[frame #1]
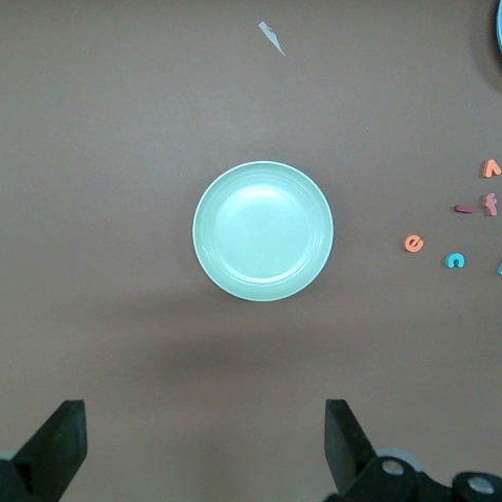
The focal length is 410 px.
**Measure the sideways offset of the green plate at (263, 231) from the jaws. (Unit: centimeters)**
5.4 cm right

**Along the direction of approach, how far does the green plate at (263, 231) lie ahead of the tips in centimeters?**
43.3 cm

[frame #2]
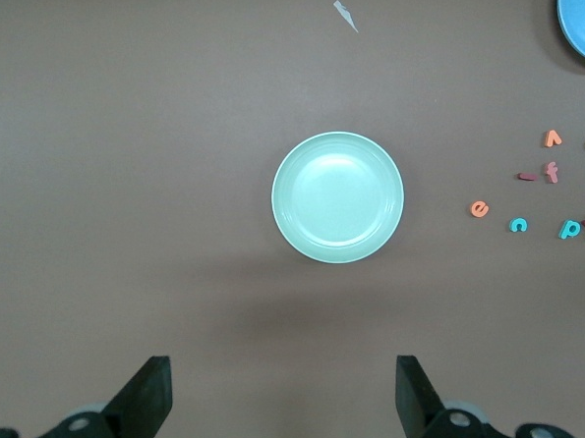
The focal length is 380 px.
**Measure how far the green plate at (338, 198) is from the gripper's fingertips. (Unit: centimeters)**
44.1 cm

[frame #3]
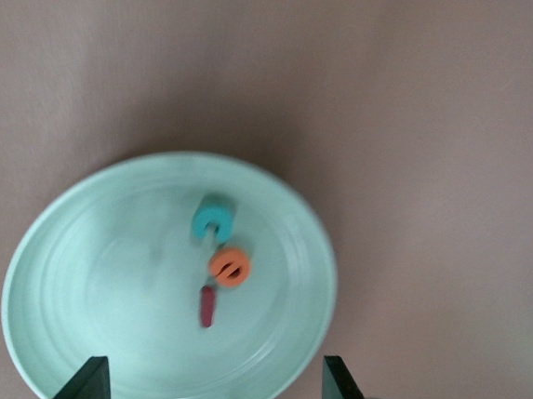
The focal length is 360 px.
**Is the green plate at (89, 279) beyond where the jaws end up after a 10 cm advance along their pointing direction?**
nope

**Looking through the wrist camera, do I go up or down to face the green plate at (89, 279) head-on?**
up

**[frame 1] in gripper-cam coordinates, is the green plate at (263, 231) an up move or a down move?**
up

